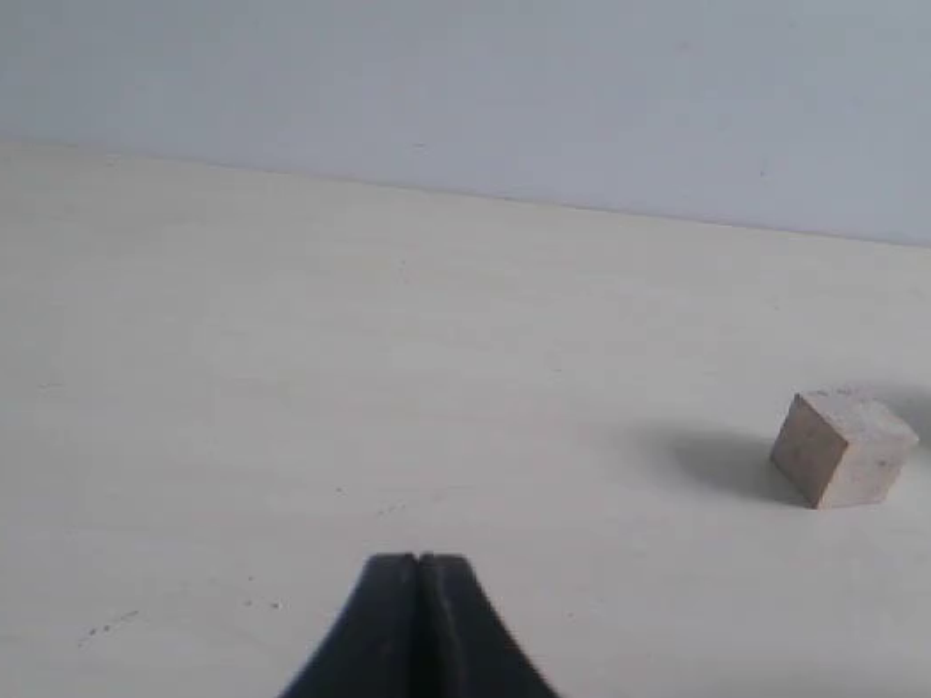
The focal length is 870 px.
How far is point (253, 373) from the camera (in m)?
0.450
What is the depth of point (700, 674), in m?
0.322
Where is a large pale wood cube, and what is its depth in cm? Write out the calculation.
Position in the image: (843, 448)
Edge pixels: (808, 502), (868, 398)
Apparent size = √((868 - 808)² + (502 - 398)²) = 120 px
True size ≈ 5.5 cm
Depth = focal length · true size / apparent size = 870 · 5.5 / 120 = 39.9 cm
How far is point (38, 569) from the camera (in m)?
0.334
